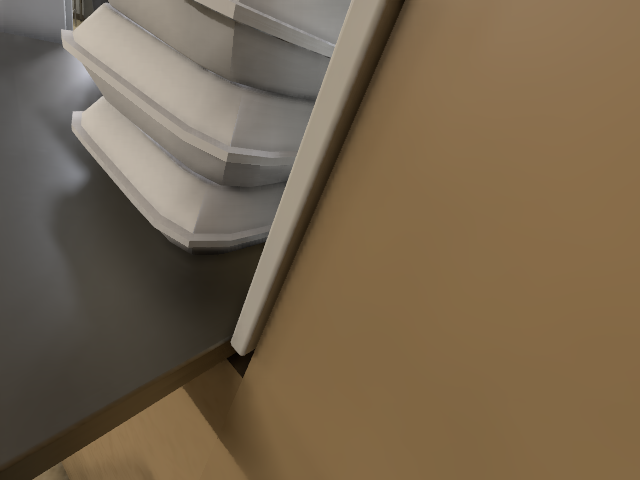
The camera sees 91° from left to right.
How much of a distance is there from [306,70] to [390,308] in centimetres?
15.7

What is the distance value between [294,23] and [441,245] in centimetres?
14.1

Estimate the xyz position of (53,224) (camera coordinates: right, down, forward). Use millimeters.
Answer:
(-198, -12, 234)

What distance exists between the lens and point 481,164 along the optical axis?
0.339 feet

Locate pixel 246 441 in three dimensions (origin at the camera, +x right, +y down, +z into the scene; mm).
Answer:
(-57, 156, 244)

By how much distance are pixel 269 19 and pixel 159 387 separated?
0.206 metres

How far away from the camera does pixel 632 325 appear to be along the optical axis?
9.0 cm

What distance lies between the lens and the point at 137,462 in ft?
1.502

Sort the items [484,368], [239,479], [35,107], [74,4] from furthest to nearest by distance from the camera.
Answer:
[74,4] → [35,107] → [239,479] → [484,368]

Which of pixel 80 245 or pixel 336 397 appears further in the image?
pixel 80 245

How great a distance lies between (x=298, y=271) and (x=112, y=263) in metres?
0.150

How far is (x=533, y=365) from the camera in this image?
108 mm

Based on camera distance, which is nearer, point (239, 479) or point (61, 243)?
point (61, 243)

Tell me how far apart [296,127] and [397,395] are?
17.9 cm

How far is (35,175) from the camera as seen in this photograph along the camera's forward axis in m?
0.268

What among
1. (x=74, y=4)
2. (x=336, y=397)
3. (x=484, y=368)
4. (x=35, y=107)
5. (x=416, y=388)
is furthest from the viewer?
(x=74, y=4)

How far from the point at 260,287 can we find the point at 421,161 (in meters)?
0.106

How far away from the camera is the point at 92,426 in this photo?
0.155m

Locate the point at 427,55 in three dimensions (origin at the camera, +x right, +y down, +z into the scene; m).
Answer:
(0.036, -0.062, 0.105)

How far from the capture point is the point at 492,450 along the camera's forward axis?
12.4cm

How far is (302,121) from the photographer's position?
0.230 metres

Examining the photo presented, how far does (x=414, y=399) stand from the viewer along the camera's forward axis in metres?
0.140

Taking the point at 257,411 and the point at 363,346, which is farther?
the point at 257,411
